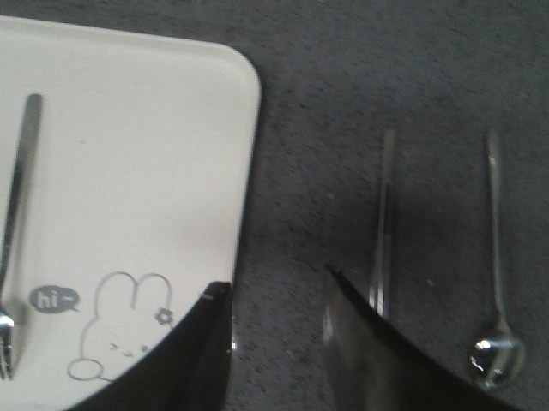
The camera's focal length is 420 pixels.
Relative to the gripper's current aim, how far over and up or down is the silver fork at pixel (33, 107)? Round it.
You'd go 16 cm to the left and 3 cm up.
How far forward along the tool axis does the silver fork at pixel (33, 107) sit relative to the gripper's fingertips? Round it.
Around 19 cm forward.
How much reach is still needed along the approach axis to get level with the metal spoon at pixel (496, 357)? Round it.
14 cm along the approach axis.
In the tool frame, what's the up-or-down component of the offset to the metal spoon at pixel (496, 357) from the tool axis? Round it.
Just 13 cm down.
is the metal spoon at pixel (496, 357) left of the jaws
Nope.
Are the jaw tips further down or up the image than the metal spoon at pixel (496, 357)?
In the image, the jaw tips appear further up.
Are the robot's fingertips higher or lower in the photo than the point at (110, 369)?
The robot's fingertips are higher in the photo.
